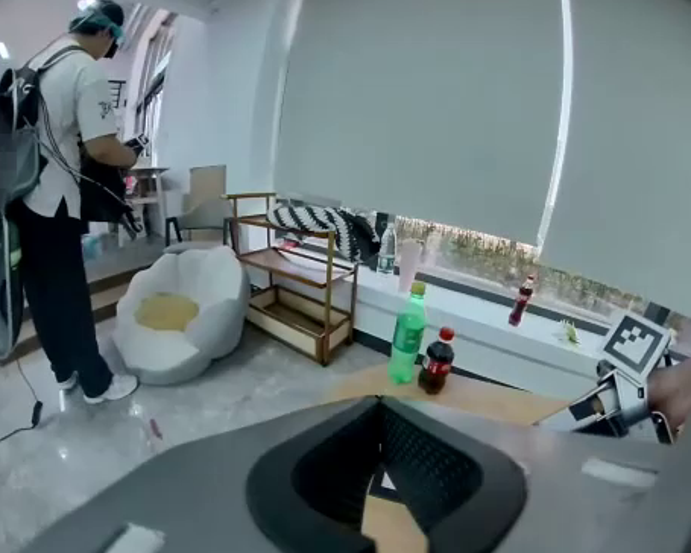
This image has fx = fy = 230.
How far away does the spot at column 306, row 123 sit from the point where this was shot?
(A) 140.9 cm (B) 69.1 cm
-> (A)
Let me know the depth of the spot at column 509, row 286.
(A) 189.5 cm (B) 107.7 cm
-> (B)
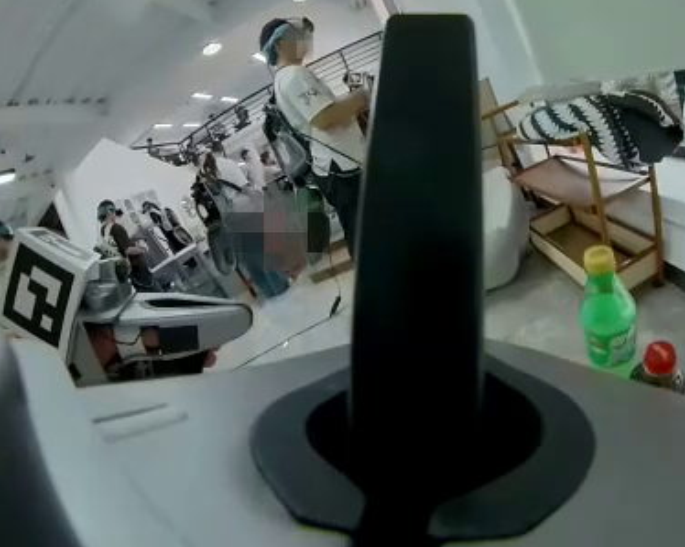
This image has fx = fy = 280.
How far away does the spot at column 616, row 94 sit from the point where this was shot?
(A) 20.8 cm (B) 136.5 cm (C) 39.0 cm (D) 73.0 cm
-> (C)
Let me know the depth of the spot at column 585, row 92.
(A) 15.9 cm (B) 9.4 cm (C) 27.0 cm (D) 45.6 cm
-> (D)
